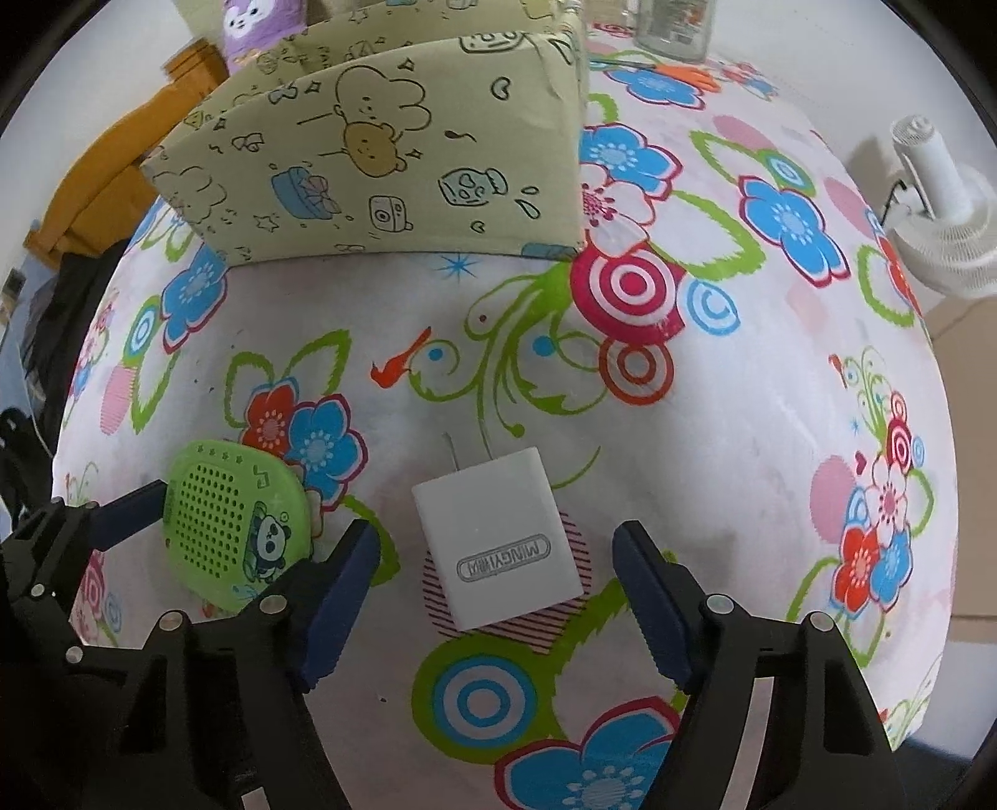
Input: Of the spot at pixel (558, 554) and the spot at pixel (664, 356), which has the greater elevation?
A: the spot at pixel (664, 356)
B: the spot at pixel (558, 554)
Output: B
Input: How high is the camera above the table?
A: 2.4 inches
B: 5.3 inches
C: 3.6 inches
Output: B
